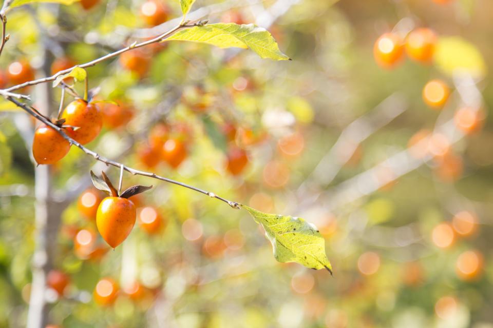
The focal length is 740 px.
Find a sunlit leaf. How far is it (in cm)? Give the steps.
Position in the image: (234, 38)
Edge pixels: (167, 38), (288, 58)
Size in the image = sqrt((288 - 167)^2 + (58 - 38)^2) = 123 px
Actual size: about 5.9 cm
Depth = focal length * actual size / size in the image = 740 * 5.9 / 123 = 35.5 cm
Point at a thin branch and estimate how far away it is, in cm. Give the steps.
Position in the image: (113, 162)
Edge pixels: (8, 99), (239, 207)
Size in the image = sqrt((239 - 8)^2 + (207 - 99)^2) = 255 px
Actual size: about 11.7 cm
Depth = focal length * actual size / size in the image = 740 * 11.7 / 255 = 34.0 cm
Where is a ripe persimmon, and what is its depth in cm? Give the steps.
Position in the image: (115, 219)
Edge pixels: (111, 246), (118, 197)
Size in the image = sqrt((118 - 111)^2 + (246 - 197)^2) = 49 px
Actual size: about 2.4 cm
Depth = focal length * actual size / size in the image = 740 * 2.4 / 49 = 36.2 cm
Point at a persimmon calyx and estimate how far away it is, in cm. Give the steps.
Position in the image: (112, 190)
Edge pixels: (91, 179), (150, 188)
Size in the image = sqrt((150 - 91)^2 + (188 - 179)^2) = 60 px
Actual size: about 2.9 cm
Depth = focal length * actual size / size in the image = 740 * 2.9 / 60 = 35.8 cm
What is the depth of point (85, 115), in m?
0.37
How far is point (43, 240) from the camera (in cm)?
54.3
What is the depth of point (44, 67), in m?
0.54
